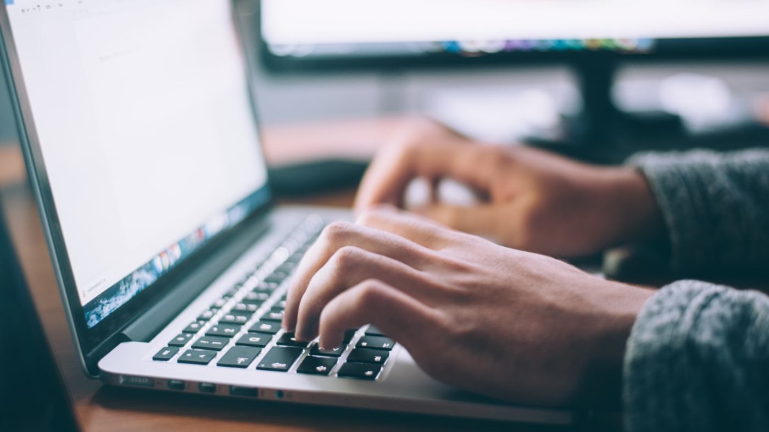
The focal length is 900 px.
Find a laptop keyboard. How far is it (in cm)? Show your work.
Location: (263, 333)
Edges: (189, 324), (392, 340)
Apparent size = sqrt((392 - 189)^2 + (340 - 324)^2) = 204 px
Physical size: about 9.5 cm
Depth = focal length * physical size / apparent size = 900 * 9.5 / 204 = 41.9 cm
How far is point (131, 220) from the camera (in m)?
0.448
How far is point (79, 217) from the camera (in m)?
0.411
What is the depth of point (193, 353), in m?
0.406
